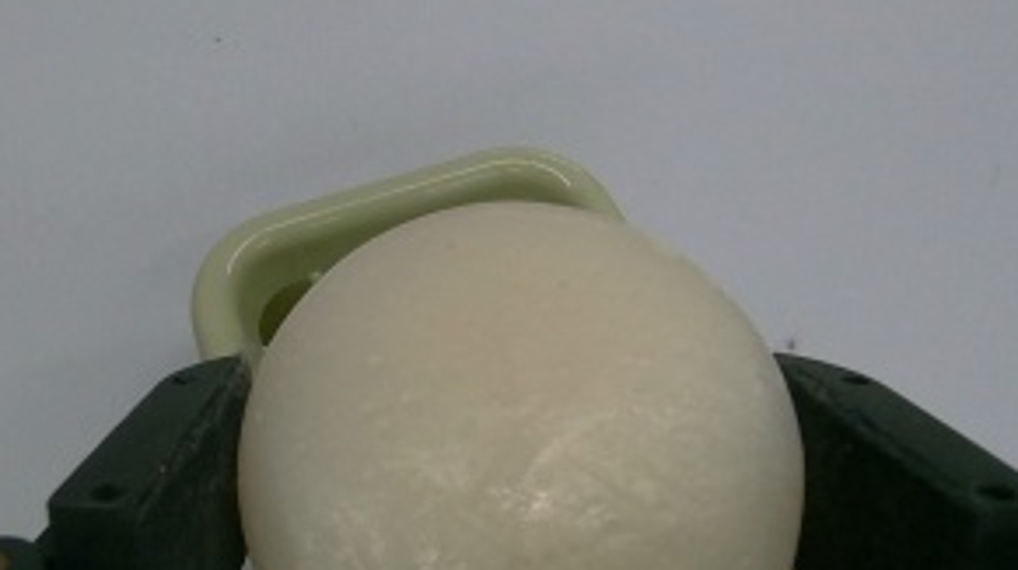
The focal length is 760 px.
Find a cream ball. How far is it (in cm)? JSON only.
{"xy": [522, 449], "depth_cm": 7.3}
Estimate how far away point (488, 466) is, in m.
0.072
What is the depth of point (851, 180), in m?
0.196
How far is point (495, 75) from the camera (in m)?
0.208
